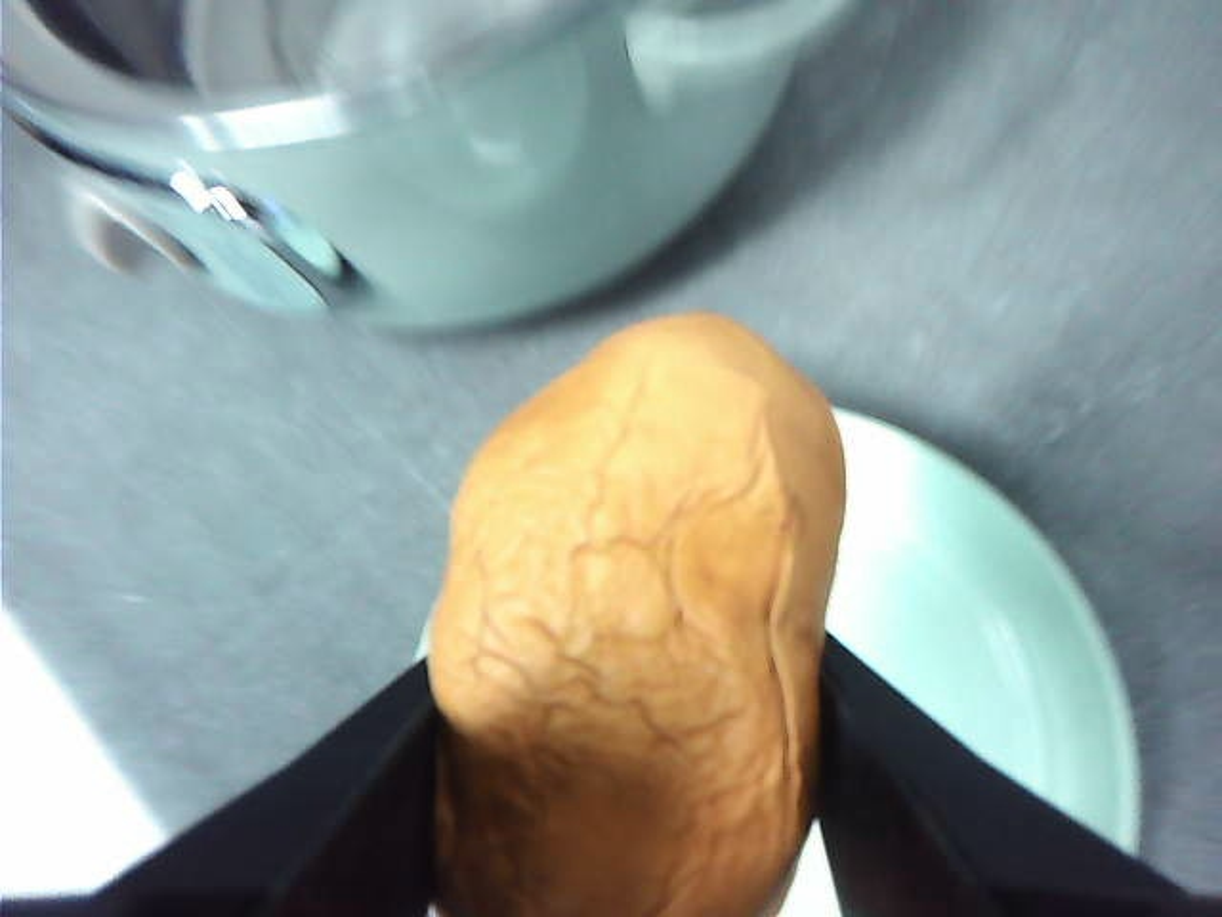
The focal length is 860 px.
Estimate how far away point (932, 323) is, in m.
0.285
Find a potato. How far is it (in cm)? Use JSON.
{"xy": [646, 520], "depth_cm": 9.0}
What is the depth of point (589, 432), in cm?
9.5
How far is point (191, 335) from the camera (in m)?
0.335
